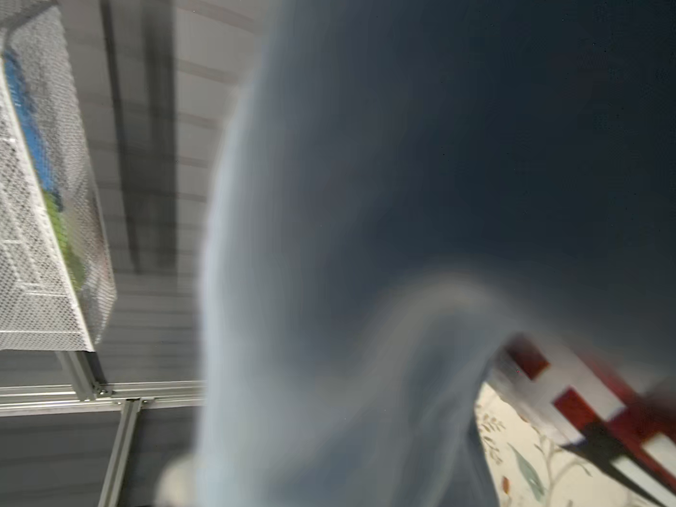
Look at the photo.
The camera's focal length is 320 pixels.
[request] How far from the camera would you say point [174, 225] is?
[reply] 49.0 cm
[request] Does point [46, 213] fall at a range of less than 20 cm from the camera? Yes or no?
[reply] no
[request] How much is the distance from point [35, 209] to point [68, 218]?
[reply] 4.9 cm
